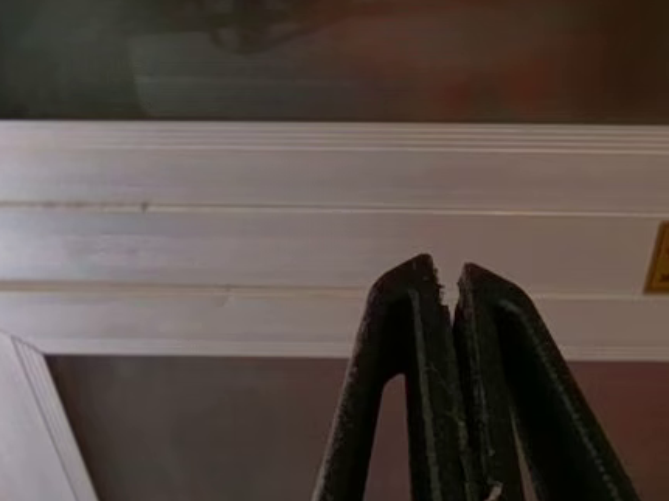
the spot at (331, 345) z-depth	39.0 centimetres
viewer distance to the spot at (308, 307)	37.9 centimetres
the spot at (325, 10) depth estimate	30.4 centimetres
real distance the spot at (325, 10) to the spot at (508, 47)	5.6 centimetres
